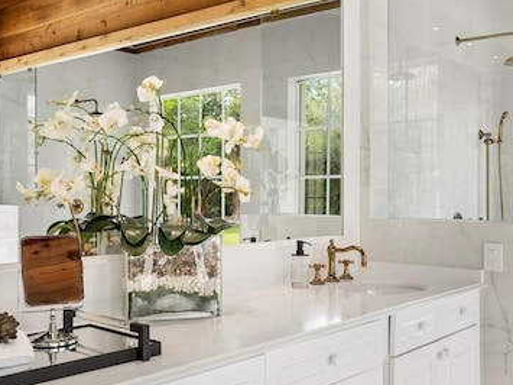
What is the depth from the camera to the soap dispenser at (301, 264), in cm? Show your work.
Opposite edges: (300, 239), (300, 288)
True size across the view: about 19.7 cm
Size in the image = 288 - 239 = 49 px
Focal length: about 630 px
Distance = focal length * true size / size in the image = 630 * 19.7 / 49 = 253.3 cm
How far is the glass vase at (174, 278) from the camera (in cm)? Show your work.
Opposite edges: (126, 279), (221, 279)
True size across the view: about 28.2 cm
Size in the image = 221 - 126 = 95 px
Distance = focal length * true size / size in the image = 630 * 28.2 / 95 = 187.0 cm
